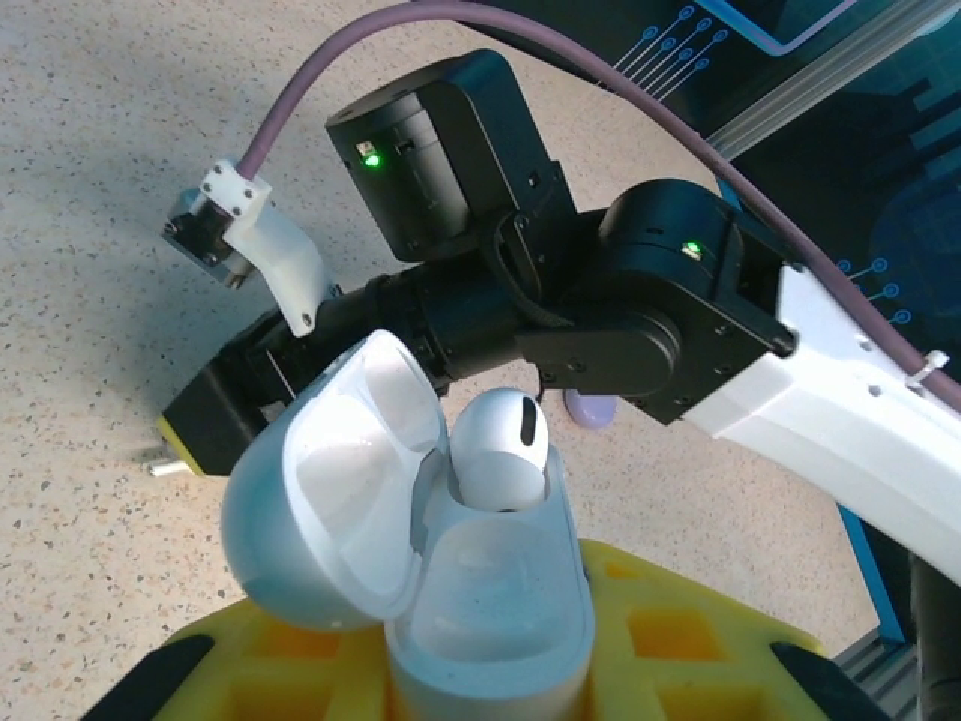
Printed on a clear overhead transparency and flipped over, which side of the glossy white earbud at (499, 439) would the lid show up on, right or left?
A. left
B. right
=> B.
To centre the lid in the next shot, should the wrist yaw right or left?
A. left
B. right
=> A.
